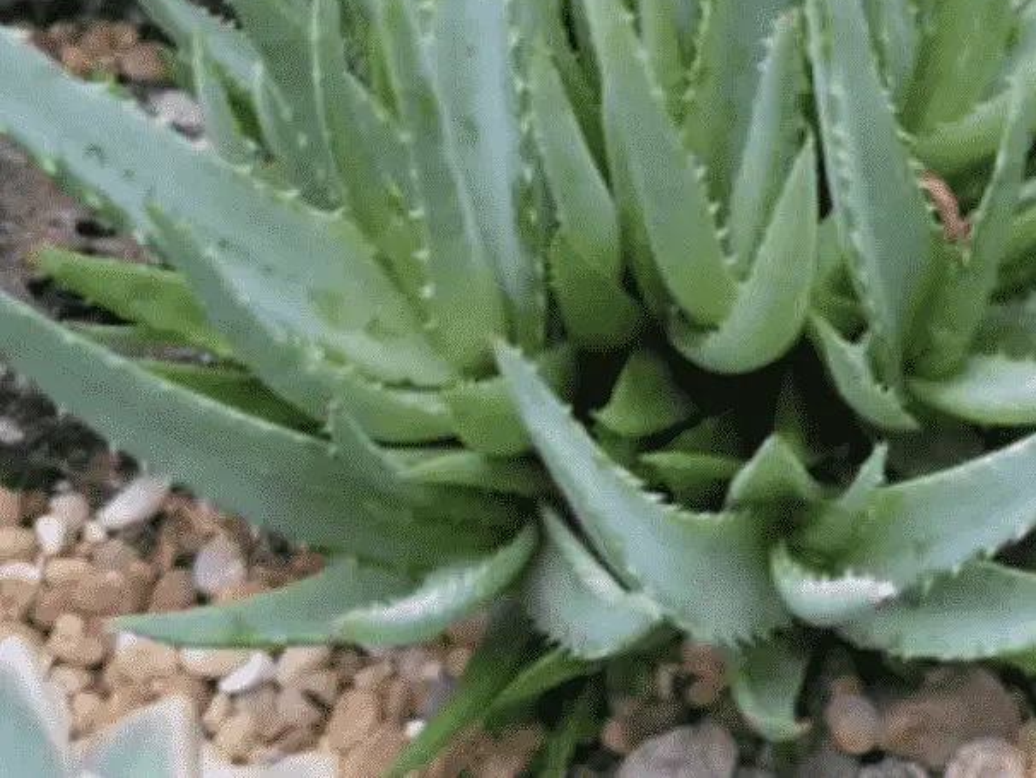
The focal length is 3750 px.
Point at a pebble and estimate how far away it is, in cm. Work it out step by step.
Pixel: (949, 717)
Endpoints: (881, 739), (1011, 696)
Span in the image = sqrt((1011 - 881)**2 + (739 - 696)**2) = 137 px
Actual span ~ 4.1 cm
Depth = focal length * actual span / span in the image = 3750 * 4.1 / 137 = 112.2 cm
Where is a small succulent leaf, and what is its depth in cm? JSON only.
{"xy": [479, 0], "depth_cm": 107.6}
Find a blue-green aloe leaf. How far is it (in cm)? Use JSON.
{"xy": [859, 130], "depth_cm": 106.8}
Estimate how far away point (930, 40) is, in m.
1.182
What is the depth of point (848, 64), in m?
1.058
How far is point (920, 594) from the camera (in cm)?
109.2
